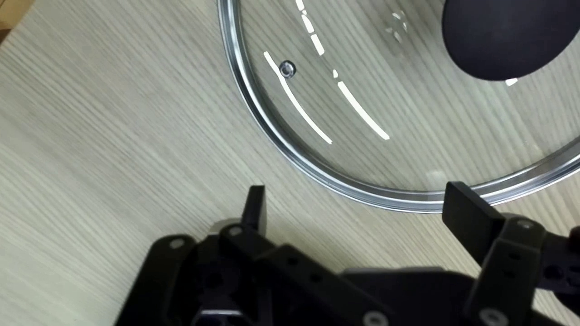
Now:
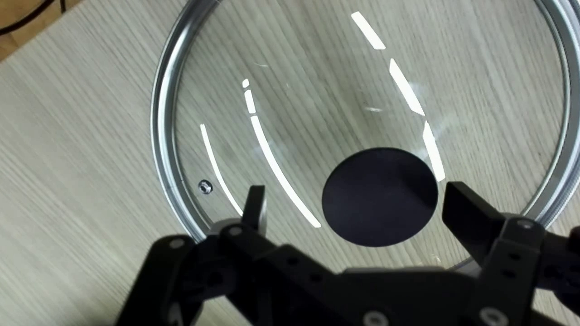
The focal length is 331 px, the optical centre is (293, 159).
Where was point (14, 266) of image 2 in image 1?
[95, 214]
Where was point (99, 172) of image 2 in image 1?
[167, 90]
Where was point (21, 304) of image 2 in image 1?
[106, 256]
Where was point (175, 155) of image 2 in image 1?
[244, 53]
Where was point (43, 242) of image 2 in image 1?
[120, 183]
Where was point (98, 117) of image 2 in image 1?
[158, 22]
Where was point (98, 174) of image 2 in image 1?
[166, 92]
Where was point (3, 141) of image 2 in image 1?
[67, 70]
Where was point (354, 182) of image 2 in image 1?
out of view
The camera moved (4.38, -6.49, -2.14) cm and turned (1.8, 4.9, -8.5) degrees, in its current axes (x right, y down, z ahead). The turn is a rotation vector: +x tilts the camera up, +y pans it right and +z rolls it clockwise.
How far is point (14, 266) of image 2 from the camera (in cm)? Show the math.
In image 1: (95, 214)
Lens distortion: small
Corrected for the turn = (95, 214) rotated by (-1.8, -4.9, 8.5) degrees = (46, 194)
Disparity in y = 194 - 266 = -72 px
Pixels from centre = 194 - 159 = 35 px
Depth = (focal length * move down - pixels from centre * move ahead) / disparity = (331 * (-6.49) - 35 * (-2.14)) / (-72) = (-2148.19 - (-74.9)) / (-72) = -2073.29 / (-72) = 28.8 cm
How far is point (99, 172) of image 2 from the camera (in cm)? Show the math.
In image 1: (167, 90)
Lens distortion: small
Corrected for the turn = (167, 90) rotated by (-1.8, -4.9, 8.5) degrees = (146, 78)
Disparity in y = 78 - 172 = -94 px
Pixels from centre = 78 - 159 = -81 px
Depth = (focal length * move down - pixels from centre * move ahead) / disparity = (331 * (-6.49) - (-81) * (-2.14)) / (-94) = (-2148.19 - 173.34) / (-94) = -2321.53 / (-94) = 24.7 cm
